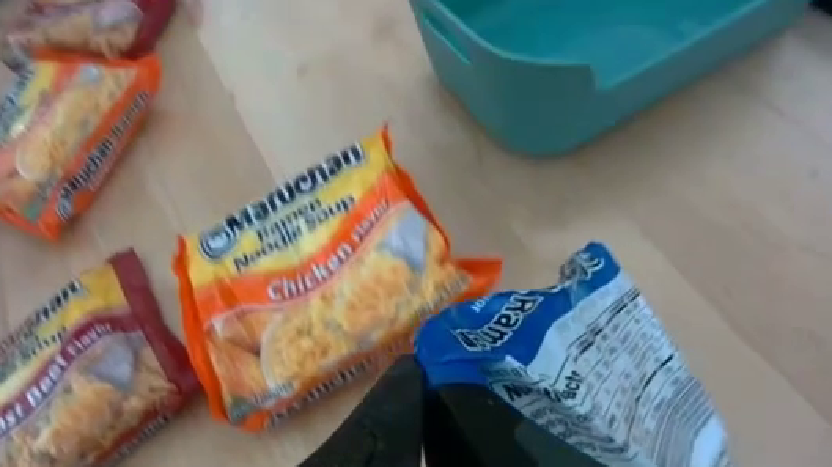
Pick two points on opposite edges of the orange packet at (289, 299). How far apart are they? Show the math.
True size ≈ 13.3 cm
Endpoints: (189, 355), (435, 220)
Size in the image = sqrt((435 - 189)^2 + (355 - 220)^2) = 281 px
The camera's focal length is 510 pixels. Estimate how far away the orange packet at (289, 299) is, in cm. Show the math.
Distance = focal length * true size / size in the image = 510 * 13.3 / 281 = 24.1 cm
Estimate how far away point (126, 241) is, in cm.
31.3
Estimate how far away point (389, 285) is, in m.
0.220
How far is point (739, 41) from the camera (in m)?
0.239
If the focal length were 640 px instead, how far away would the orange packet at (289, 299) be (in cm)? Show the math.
Distance = focal length * true size / size in the image = 640 * 13.3 / 281 = 30.3 cm
